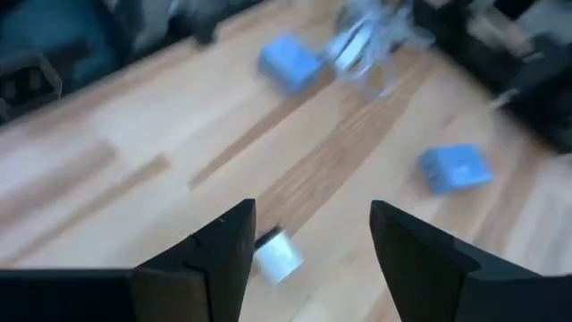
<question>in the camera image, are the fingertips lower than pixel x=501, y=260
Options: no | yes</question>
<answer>no</answer>
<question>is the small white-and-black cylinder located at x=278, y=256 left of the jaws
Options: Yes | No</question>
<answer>Yes</answer>
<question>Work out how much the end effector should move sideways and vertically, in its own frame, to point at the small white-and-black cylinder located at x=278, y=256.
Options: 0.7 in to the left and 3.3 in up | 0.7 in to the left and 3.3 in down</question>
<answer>0.7 in to the left and 3.3 in down</answer>
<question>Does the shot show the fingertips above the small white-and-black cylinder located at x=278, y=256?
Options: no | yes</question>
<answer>yes</answer>
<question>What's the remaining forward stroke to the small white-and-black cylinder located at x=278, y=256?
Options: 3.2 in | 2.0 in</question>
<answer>3.2 in</answer>
